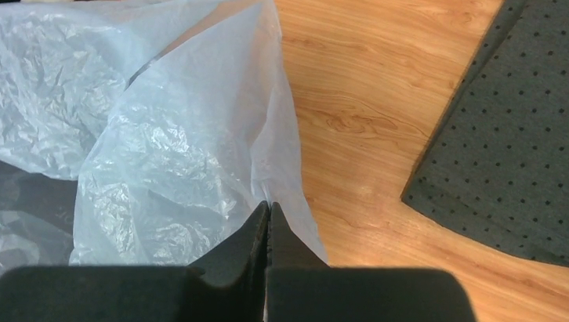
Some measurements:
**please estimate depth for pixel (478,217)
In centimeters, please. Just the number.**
36.9

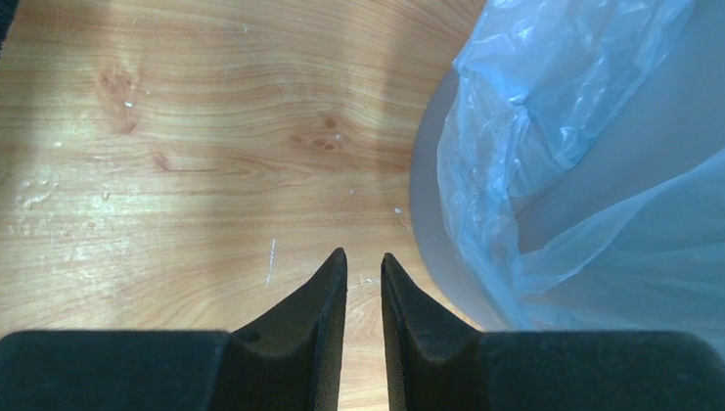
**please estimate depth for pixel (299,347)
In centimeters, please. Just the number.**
6.7

